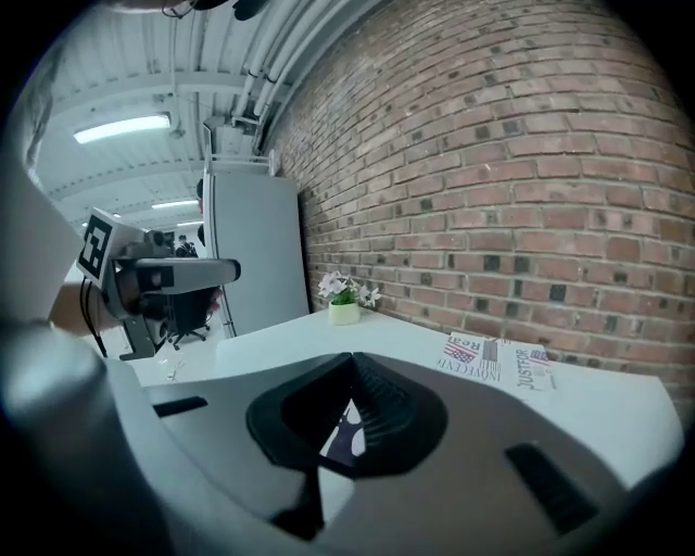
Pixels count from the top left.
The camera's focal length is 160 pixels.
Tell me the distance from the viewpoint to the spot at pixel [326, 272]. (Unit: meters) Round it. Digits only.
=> 0.96
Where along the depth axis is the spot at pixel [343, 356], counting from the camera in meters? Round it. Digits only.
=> 0.10
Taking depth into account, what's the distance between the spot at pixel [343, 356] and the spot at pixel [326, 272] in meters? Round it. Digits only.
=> 0.87
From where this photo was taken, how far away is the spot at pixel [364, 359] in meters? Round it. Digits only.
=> 0.10
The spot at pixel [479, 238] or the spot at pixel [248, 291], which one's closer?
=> spot at pixel [479, 238]
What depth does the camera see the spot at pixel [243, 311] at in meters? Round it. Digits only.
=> 0.80
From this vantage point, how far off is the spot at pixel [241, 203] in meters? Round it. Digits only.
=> 0.75
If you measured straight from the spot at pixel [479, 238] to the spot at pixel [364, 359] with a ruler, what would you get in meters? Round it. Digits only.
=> 0.44
